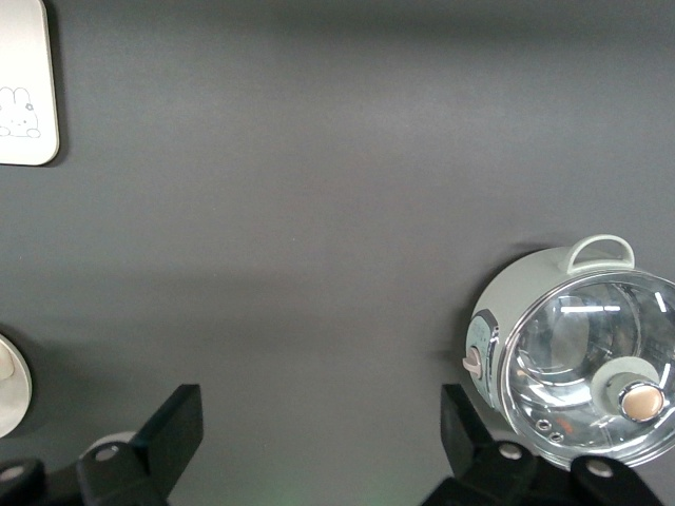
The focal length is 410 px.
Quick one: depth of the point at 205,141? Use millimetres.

538 mm.

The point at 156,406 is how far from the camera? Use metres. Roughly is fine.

0.62 m.

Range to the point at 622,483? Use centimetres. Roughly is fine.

9 cm.

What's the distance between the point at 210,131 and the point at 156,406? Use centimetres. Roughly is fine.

42 cm.

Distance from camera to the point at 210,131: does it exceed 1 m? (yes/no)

No.

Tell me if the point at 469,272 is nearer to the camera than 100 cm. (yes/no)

Yes.

